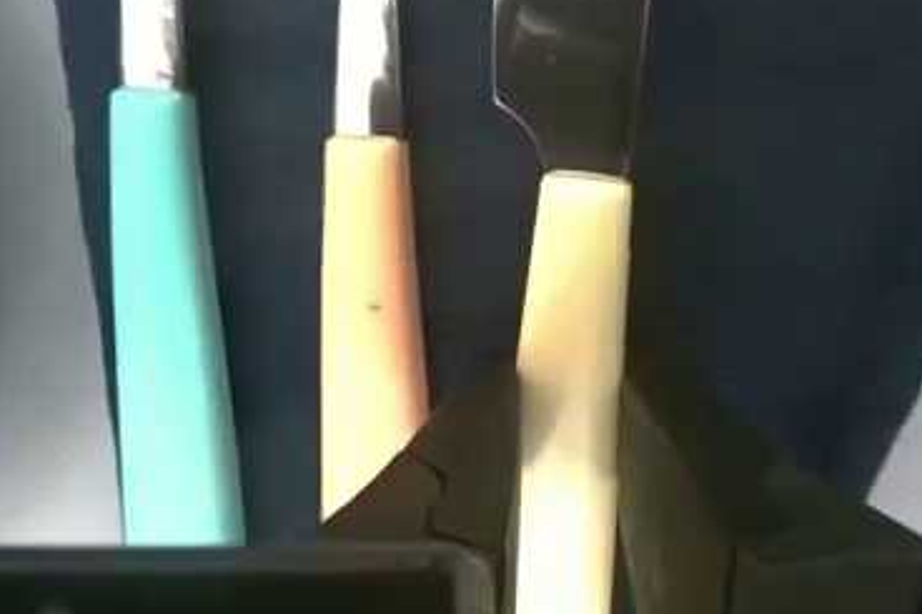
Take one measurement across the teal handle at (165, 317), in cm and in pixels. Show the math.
Real span ≈ 1.4 cm
Edge pixels: (117, 321), (219, 314)
Apparent span = √((219 − 117)² + (321 − 314)²) = 102 px
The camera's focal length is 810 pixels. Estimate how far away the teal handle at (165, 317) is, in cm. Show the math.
Distance from the camera = focal length × real span / apparent span = 810 × 1.4 / 102 = 11.1 cm
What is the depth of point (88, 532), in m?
0.160
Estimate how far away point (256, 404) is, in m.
0.125
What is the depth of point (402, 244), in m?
0.105
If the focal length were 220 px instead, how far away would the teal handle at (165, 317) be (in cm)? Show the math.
Distance from the camera = focal length × real span / apparent span = 220 × 1.4 / 102 = 3.0 cm
